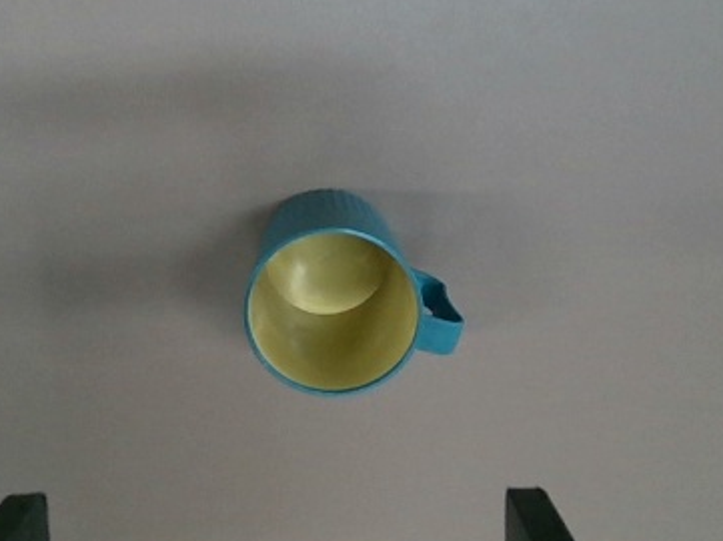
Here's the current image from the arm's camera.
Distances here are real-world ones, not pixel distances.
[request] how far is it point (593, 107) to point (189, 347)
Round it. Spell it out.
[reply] twenty-seven centimetres
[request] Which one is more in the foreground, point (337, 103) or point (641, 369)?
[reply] point (337, 103)
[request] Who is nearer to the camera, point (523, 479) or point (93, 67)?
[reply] point (93, 67)
